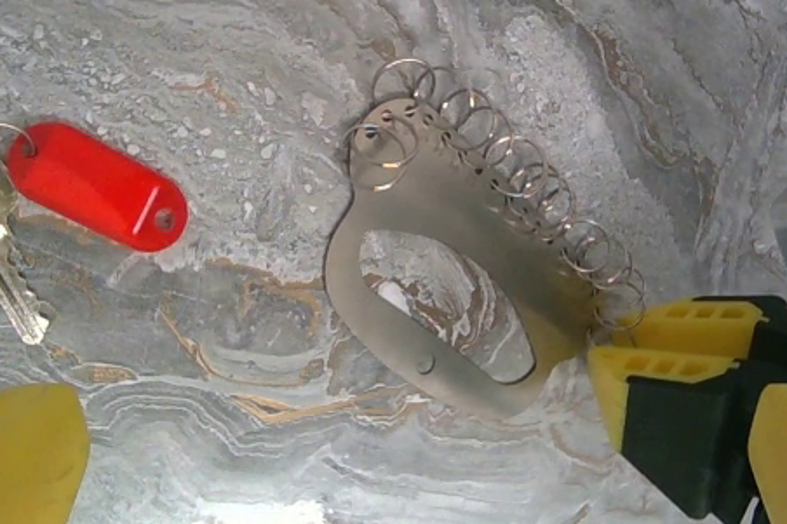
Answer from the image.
Input: Suppose someone pokes the red tag at <101, 185> so it slides left in the picture; does it go away from the centre or toward the centre of the frame?
Output: away from the centre
Input: In a 180-degree rotated copy of this photo, is the gripper to the left of the red tag at <101, 185>?
Output: yes
